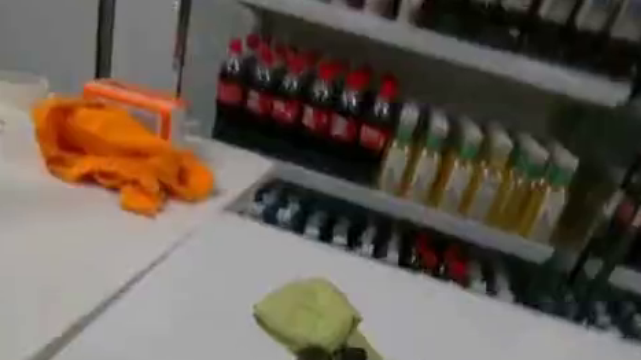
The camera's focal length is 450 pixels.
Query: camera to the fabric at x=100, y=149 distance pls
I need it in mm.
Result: 617 millimeters.
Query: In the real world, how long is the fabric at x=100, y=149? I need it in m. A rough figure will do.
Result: 0.25 meters.
